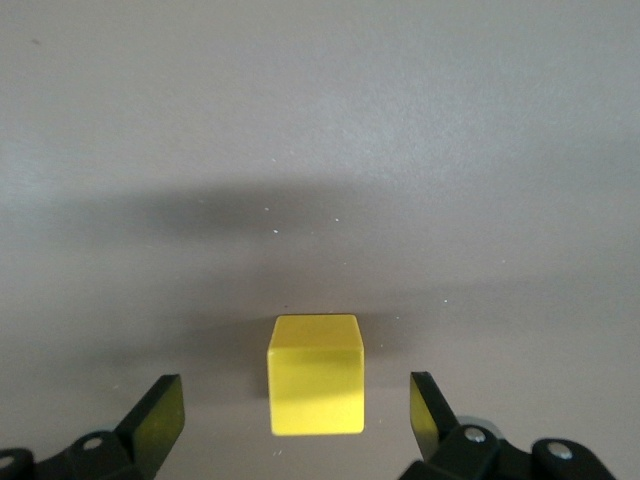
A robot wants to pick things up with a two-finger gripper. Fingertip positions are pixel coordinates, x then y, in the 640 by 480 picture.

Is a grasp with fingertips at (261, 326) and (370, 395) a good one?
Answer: Yes

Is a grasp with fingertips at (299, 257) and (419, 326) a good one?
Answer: No

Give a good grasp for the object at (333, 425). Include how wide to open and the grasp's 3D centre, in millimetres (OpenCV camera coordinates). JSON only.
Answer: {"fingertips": [[256, 365], [375, 363]], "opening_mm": 72, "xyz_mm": [-4, 74, 233]}

